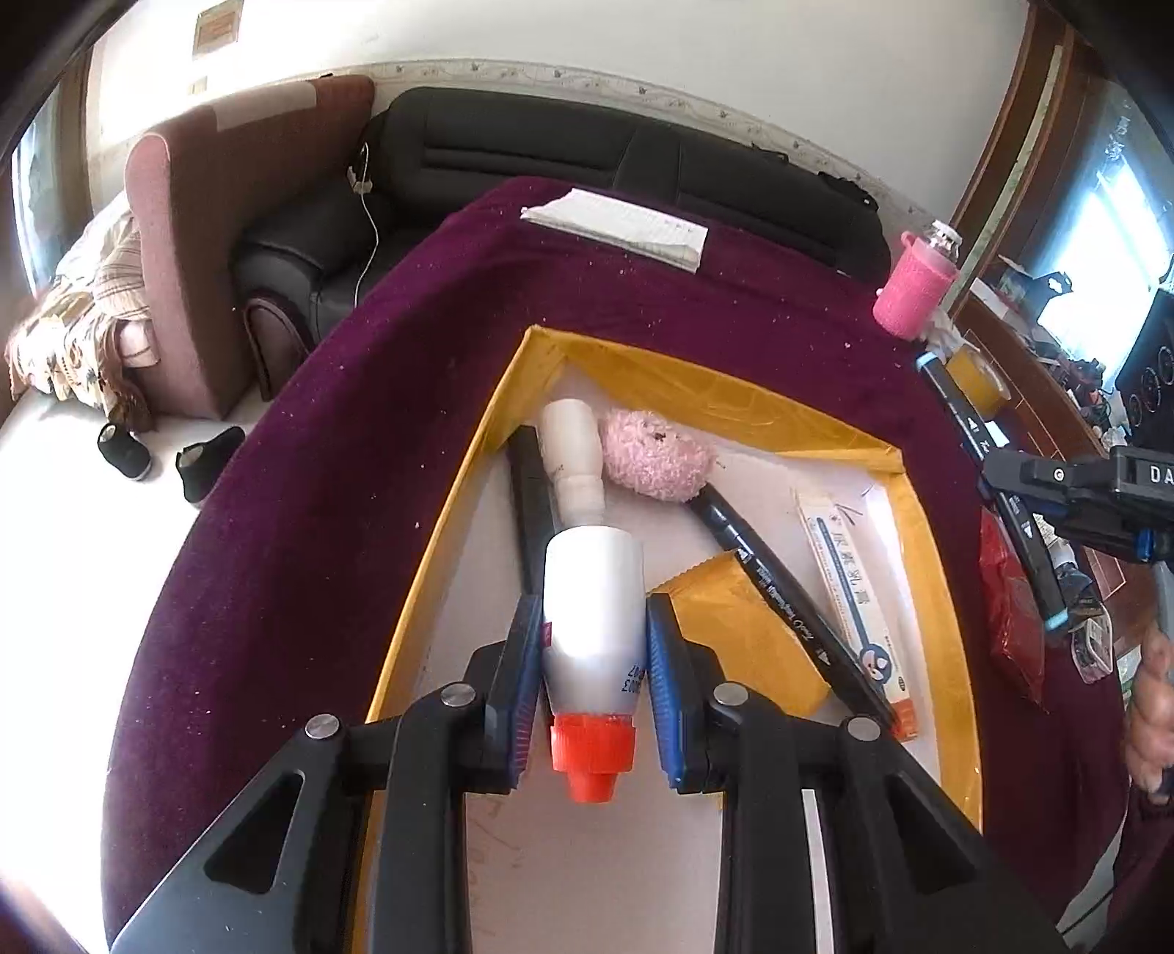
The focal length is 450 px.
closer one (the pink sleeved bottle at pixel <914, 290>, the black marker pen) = black marker pen
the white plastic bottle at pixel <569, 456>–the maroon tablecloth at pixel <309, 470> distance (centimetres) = 10.9
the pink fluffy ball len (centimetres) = 4.9
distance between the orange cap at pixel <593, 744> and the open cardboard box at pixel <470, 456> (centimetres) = 9.5
